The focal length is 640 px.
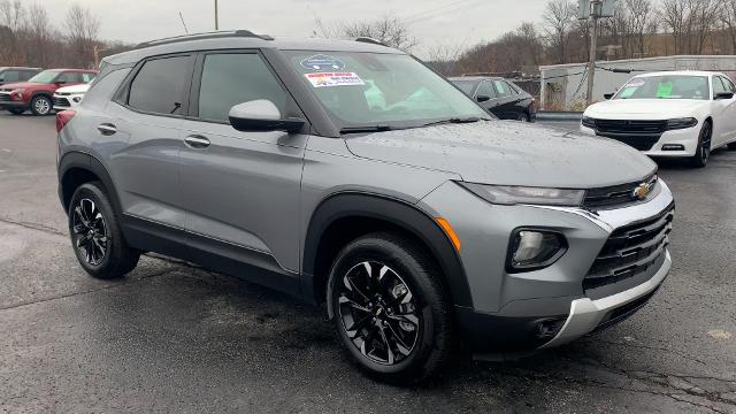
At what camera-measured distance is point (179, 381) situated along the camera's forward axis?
3.24 m

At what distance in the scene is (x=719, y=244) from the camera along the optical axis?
5.65 metres

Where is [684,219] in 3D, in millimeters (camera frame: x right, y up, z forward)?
(3326, -127, 6688)

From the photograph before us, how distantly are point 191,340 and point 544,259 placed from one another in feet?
7.11

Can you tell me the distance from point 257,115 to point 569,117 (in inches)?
689

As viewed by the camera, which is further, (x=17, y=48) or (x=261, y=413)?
(x=17, y=48)

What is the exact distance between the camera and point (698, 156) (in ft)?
31.7

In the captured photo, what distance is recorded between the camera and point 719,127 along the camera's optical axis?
1027 centimetres

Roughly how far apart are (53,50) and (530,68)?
42318 millimetres

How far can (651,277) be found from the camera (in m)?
3.05

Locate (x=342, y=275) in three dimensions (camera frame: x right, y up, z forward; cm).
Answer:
(-13, -34, 321)

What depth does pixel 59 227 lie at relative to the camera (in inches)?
261

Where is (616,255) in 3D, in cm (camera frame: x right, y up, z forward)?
(108, -21, 276)

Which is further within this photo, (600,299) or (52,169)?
(52,169)

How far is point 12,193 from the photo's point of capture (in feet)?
27.9

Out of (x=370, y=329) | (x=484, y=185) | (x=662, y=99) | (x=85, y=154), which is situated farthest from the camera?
(x=662, y=99)

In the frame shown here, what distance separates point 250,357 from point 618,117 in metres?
7.72

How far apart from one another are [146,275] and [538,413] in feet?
11.0

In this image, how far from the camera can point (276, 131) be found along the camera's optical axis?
3439 millimetres

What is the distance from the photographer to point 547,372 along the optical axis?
3287 millimetres

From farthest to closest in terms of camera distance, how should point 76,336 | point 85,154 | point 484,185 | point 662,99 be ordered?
1. point 662,99
2. point 85,154
3. point 76,336
4. point 484,185

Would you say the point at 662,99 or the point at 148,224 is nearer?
the point at 148,224

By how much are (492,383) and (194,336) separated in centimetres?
178
